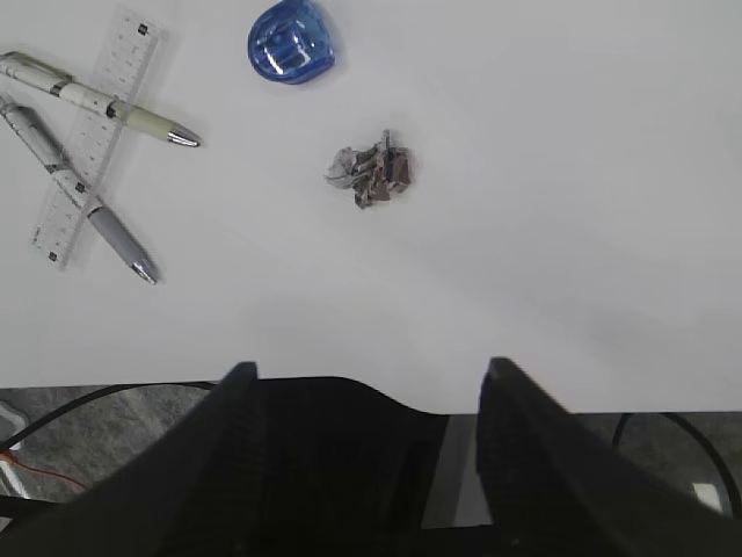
the pen at (19, 66) less than 100 millimeters from the end effector fingertips
a) Yes
b) No
b
